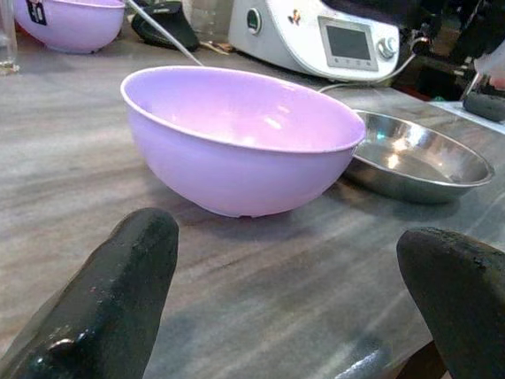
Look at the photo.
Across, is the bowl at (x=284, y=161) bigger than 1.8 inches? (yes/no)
yes
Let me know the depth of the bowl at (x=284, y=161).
16.4 centimetres
